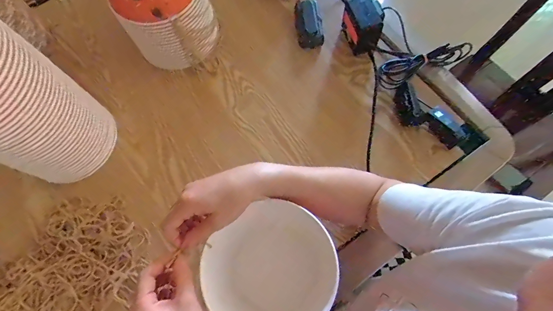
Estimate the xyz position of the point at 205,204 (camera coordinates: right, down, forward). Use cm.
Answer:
(-7.8, 5.4, 34.2)

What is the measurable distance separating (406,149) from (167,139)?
42.6 cm

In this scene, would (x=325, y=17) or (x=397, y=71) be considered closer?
(x=397, y=71)

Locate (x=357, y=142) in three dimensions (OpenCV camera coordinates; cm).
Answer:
(14.4, -2.2, 55.1)

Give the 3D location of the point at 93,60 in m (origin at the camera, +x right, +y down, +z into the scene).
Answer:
(-0.375, -0.194, 0.639)

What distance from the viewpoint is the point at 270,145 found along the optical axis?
558mm

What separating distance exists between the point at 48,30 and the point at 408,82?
740mm

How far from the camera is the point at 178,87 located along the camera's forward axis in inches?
23.94

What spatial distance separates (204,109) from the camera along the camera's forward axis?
0.59m

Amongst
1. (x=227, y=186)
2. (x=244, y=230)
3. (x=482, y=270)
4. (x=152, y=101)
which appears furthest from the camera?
(x=152, y=101)

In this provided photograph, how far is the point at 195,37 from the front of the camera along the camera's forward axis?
559mm

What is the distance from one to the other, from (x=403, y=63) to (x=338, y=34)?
13.6 centimetres

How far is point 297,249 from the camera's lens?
477mm

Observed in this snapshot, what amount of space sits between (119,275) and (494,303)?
18.74 inches

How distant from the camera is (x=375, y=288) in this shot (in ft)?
1.37

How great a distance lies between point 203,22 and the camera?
0.57m

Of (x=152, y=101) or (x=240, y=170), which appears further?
(x=152, y=101)

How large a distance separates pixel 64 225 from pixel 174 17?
1.236ft

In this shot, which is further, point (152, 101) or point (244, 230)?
point (152, 101)

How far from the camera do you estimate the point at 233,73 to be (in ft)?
2.01

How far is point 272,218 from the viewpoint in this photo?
47.7cm

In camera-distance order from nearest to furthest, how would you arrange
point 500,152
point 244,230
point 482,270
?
1. point 482,270
2. point 244,230
3. point 500,152

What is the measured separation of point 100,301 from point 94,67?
44.2 cm
